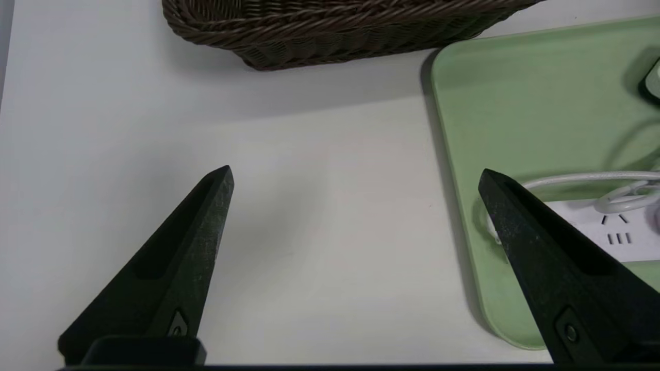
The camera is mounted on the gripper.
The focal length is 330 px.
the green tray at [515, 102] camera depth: 30.4cm
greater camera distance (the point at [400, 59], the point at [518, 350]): the point at [400, 59]
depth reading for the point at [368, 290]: 27.2cm
